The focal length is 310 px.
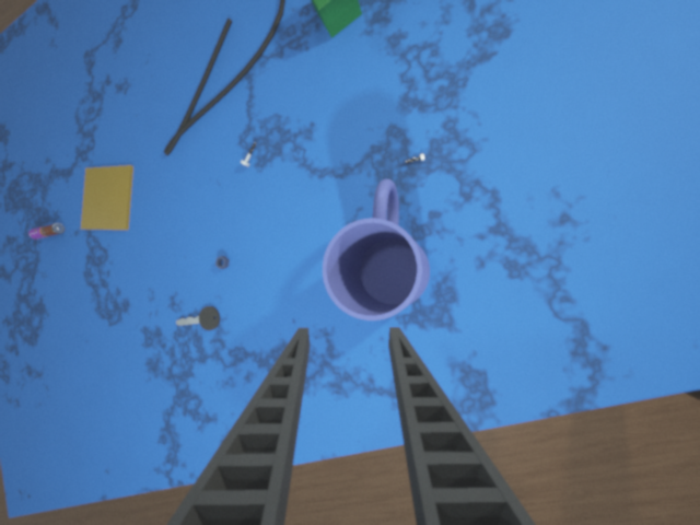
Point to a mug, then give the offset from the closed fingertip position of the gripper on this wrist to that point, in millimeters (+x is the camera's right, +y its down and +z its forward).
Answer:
(375, 263), offset (24, -31, 157)

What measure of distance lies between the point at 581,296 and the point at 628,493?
109.8 cm

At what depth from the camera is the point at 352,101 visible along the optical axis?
0.308m

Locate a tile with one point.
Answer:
(107, 198)

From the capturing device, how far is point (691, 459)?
0.850 meters

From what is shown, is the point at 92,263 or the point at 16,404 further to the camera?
the point at 16,404

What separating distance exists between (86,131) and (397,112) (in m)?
0.428

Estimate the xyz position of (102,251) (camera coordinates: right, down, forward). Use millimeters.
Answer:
(-325, -15, 405)

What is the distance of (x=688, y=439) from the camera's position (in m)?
0.854

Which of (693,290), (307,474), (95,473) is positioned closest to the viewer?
(693,290)

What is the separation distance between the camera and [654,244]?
231 mm

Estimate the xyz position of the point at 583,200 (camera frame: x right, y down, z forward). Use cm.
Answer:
(18.5, -4.9, 24.5)

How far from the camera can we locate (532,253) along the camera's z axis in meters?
0.255

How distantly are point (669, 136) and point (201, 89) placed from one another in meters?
0.447

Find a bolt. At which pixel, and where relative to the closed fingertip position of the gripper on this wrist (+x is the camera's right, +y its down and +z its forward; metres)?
[248,155], offset (-0.109, -0.148, 0.202)

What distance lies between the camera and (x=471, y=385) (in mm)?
264

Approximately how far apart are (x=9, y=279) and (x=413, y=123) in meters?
0.614

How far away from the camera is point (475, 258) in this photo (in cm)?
26.8

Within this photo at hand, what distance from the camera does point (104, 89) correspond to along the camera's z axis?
41.7cm

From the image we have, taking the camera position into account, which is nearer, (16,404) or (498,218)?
(498,218)

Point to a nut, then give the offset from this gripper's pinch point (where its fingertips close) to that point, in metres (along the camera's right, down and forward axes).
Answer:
[220,260], offset (-0.144, -0.034, 0.212)

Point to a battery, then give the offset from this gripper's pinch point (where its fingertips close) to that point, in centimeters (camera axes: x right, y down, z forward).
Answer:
[47,231], offset (-40.9, -7.4, 28.6)

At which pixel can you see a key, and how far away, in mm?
(203, 318), 348 mm
